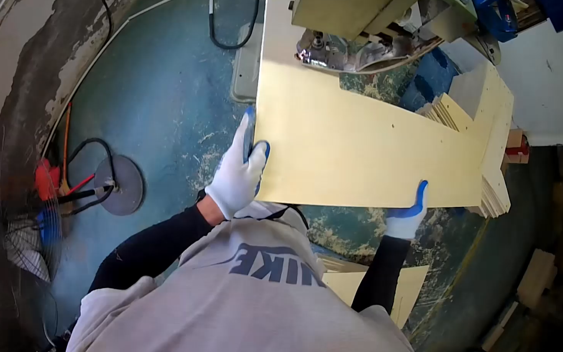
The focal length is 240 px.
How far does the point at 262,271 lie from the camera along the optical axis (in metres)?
0.28

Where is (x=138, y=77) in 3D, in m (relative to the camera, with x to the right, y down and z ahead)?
(-0.937, -0.647, 1.241)

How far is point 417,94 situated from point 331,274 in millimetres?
1304

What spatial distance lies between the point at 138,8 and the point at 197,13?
0.50 meters

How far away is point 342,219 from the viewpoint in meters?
1.55

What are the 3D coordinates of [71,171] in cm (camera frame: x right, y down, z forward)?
(-152.6, -0.1, 120.8)

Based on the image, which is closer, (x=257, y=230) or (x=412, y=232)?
(x=257, y=230)

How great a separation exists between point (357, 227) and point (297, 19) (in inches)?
60.16

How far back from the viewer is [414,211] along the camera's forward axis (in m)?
0.46

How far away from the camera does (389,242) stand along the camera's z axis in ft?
1.49

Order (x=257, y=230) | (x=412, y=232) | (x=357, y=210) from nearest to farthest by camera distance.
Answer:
(x=257, y=230) < (x=412, y=232) < (x=357, y=210)

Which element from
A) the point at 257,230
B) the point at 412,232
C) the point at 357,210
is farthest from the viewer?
the point at 357,210

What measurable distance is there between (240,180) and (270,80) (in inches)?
7.14

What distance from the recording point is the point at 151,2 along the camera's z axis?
1.17 metres

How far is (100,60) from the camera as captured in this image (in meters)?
1.15

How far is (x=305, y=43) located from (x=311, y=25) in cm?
10.6

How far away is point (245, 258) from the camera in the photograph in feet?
0.94

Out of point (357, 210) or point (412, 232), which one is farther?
point (357, 210)

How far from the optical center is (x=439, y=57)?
1.43 meters

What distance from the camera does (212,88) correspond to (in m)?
1.36

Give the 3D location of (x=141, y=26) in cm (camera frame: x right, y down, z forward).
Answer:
(-96.9, -106.4, 119.8)

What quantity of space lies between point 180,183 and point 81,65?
1221 millimetres
